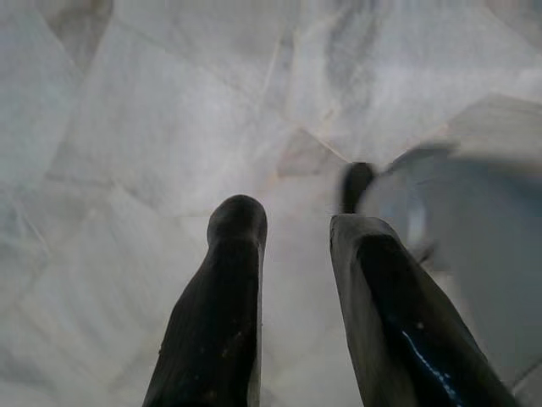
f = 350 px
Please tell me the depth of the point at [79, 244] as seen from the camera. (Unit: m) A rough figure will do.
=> 0.67 m
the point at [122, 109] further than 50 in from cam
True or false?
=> False
